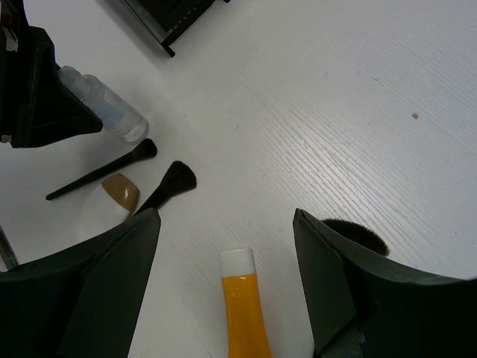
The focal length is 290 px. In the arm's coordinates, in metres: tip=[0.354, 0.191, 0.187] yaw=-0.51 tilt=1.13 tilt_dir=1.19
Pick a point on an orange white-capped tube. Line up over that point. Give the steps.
Orange white-capped tube: at (247, 335)
Spot straight below the gripper: (274, 233)
Gap right in the image ≈ -0.026 m
Gap up in the image ≈ -0.099 m
Image right, in the arm's axes = (cos(yaw), sin(yaw)) = (cos(-0.51), sin(-0.51)) = (0.873, -0.488)
Image up, in the arm's axes = (-sin(yaw), cos(yaw)) = (0.488, 0.873)
Move = gap right · image right + gap up · image up = -0.026 · (0.873, -0.488) + (-0.099) · (0.488, 0.873) = (-0.071, -0.074) m
New position = tip + move = (0.354, 0.191) + (-0.071, -0.074) = (0.283, 0.117) m
Distance to move = √((-0.071)² + (-0.074)²) = 0.103 m
Lined up before moving (within 0.02 m)? 0.103 ≥ 0.02, so no
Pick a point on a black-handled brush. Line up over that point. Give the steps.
Black-handled brush: at (144, 151)
Spot straight below the gripper: (274, 233)
Gap right in the image ≈ -0.157 m
Gap up in the image ≈ 0.101 m
Image right, in the arm's axes = (cos(yaw), sin(yaw)) = (cos(-0.51), sin(-0.51)) = (0.873, -0.488)
Image up, in the arm's axes = (-sin(yaw), cos(yaw)) = (0.488, 0.873)
Move = gap right · image right + gap up · image up = -0.157 · (0.873, -0.488) + 0.101 · (0.488, 0.873) = (-0.088, 0.165) m
New position = tip + move = (0.354, 0.191) + (-0.088, 0.165) = (0.266, 0.356) m
Distance to move = √((-0.088)² + 0.165²) = 0.187 m
Lined up before moving (within 0.02 m)? 0.187 ≥ 0.02, so no
